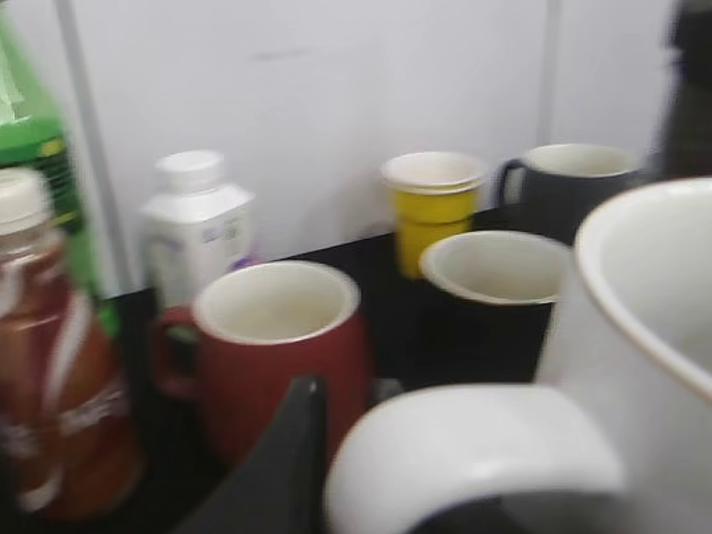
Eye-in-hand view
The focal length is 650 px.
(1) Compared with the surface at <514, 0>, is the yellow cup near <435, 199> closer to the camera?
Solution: Yes
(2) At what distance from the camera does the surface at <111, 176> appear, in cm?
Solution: Roughly 44.6cm from the viewpoint.
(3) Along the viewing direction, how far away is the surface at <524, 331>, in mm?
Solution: It's roughly 308mm from the lens.
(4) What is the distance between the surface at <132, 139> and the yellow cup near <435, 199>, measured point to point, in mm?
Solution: Close to 217mm.
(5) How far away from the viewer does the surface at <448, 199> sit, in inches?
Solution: Depth: 18.4in.
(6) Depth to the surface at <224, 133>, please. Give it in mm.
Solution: Maybe 474mm.
